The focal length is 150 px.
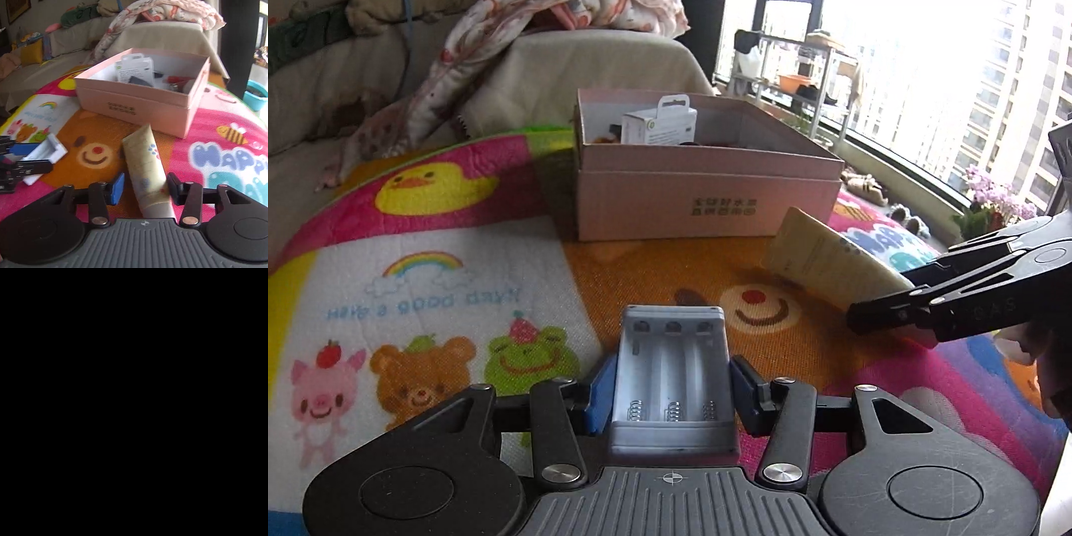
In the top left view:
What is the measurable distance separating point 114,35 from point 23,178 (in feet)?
1.730

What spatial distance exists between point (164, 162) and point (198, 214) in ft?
0.402

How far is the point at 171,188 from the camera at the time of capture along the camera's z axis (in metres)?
0.108

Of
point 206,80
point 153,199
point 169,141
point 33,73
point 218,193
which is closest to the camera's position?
point 218,193

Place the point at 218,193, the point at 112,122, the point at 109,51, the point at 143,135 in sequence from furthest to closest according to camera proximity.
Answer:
the point at 109,51
the point at 112,122
the point at 143,135
the point at 218,193

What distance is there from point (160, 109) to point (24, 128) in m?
0.283

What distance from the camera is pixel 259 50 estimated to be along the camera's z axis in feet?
6.356

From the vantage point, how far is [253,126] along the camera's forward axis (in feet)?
0.680

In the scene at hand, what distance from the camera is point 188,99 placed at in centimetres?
16.2

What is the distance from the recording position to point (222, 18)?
0.553 meters

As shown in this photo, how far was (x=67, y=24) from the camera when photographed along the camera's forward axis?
953 millimetres

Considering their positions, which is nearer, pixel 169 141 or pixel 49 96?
pixel 169 141

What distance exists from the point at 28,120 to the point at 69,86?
147 mm

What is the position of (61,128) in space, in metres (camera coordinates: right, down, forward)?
(-0.131, -0.012, 0.256)

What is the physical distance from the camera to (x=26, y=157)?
184mm

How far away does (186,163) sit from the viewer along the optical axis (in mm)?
174

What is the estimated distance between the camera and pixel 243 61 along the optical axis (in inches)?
27.86

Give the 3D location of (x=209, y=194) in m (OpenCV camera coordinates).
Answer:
(0.047, 0.038, 0.083)

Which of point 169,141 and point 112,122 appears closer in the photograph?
point 169,141

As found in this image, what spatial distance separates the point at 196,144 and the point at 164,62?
22.5cm

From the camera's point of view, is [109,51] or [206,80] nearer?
[206,80]

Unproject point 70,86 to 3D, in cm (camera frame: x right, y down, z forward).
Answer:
(-17.1, -12.8, 37.6)

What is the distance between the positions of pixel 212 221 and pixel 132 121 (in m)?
0.193
